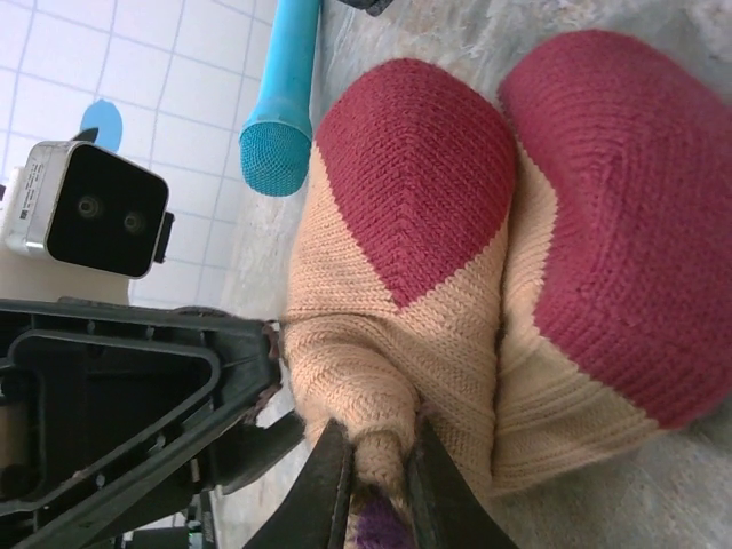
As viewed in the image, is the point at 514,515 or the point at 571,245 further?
the point at 514,515

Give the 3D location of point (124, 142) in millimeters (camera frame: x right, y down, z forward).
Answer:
(-344, -186, 620)

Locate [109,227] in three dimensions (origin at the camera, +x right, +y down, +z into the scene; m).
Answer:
(-0.095, -0.018, 0.162)

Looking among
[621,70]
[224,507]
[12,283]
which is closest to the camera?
[621,70]

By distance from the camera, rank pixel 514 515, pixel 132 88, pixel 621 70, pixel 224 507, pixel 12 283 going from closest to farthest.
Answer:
pixel 621 70 → pixel 514 515 → pixel 12 283 → pixel 224 507 → pixel 132 88

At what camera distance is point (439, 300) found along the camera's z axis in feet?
0.29

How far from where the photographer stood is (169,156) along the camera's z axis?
25.37 inches

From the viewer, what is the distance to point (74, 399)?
0.377 ft

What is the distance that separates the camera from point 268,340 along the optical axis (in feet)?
0.34

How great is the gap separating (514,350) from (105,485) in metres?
0.09

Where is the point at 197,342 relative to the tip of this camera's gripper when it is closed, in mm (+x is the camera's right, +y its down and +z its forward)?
(-44, -18, 13)

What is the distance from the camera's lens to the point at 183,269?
2.196ft

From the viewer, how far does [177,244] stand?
66.2cm

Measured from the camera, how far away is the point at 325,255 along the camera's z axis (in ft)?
0.34

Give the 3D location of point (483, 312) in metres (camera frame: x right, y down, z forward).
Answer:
(0.023, 0.008, 0.090)

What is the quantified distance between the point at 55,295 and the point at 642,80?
173mm

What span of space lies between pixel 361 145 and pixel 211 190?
2.082 feet

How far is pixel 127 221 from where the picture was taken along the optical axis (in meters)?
0.17

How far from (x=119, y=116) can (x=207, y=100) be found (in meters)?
0.12

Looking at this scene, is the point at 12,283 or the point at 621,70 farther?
the point at 12,283

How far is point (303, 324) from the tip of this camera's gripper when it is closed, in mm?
30

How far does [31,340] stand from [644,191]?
0.13 metres

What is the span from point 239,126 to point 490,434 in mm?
676

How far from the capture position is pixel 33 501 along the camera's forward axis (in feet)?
0.32

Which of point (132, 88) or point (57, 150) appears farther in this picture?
point (132, 88)

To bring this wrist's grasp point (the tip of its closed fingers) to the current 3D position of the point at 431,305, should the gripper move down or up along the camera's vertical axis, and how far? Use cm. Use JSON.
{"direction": "up", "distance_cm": 2.9}

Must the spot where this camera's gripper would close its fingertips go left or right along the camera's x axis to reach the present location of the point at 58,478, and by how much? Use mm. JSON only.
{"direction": "left", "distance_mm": 77}
